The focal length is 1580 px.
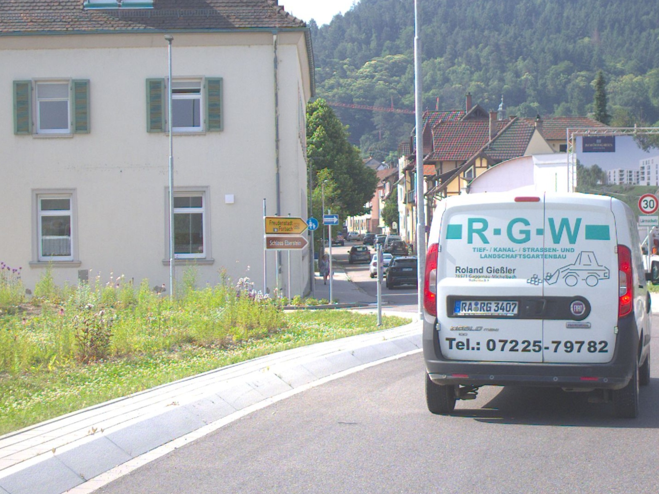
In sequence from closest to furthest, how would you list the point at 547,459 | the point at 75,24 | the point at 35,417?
the point at 547,459, the point at 35,417, the point at 75,24

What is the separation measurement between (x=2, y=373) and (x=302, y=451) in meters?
6.05

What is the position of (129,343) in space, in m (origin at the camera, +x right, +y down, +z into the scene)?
(-2.43, 1.16, 19.24)

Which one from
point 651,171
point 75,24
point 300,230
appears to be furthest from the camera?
point 651,171

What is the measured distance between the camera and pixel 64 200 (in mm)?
53397

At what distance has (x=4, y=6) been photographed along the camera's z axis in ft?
166

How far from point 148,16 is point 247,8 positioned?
317cm

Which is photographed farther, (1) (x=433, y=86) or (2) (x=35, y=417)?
(1) (x=433, y=86)

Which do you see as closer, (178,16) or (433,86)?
(433,86)

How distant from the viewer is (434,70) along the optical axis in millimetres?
25430

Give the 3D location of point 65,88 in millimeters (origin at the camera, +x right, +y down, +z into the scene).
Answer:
(-8415, -5003, 50507)

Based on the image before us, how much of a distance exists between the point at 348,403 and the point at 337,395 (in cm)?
67

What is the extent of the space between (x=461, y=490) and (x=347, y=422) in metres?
3.39

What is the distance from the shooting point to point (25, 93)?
50.3 m

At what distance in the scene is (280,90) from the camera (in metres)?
50.3

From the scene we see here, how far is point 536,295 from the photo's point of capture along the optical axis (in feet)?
40.1

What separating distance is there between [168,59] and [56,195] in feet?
18.4

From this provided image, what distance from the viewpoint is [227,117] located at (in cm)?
5021

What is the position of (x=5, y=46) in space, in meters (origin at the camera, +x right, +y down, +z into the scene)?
(-10.27, -6.31, 50.25)

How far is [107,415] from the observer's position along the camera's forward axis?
11.9m

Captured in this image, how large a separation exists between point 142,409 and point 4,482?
3.71 metres

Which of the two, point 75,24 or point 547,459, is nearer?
point 547,459

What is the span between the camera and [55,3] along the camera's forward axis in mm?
50803
